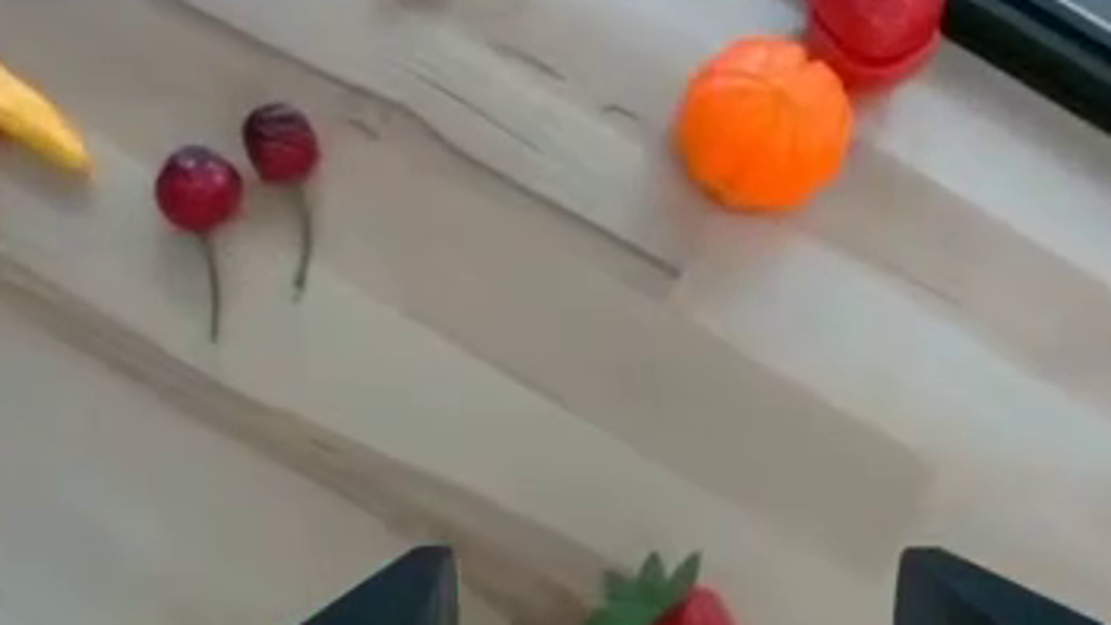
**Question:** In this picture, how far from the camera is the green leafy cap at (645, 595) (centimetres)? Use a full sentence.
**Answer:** The green leafy cap at (645, 595) lies at roughly 26.9 centimetres from the camera.

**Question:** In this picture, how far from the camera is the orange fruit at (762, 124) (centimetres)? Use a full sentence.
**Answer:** The orange fruit at (762, 124) lies at roughly 29.6 centimetres from the camera.

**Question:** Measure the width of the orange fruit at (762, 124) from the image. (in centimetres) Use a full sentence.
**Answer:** The breadth of the orange fruit at (762, 124) is about 4.9 centimetres.

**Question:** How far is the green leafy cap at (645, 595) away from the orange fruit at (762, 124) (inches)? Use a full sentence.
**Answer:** The orange fruit at (762, 124) lies at a distance from the green leafy cap at (645, 595) of about 5.4 inches.

